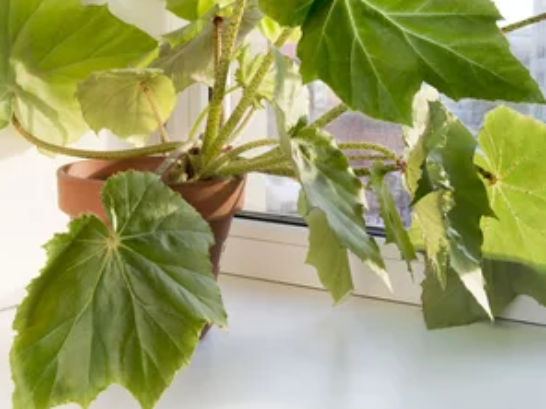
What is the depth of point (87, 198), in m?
0.759
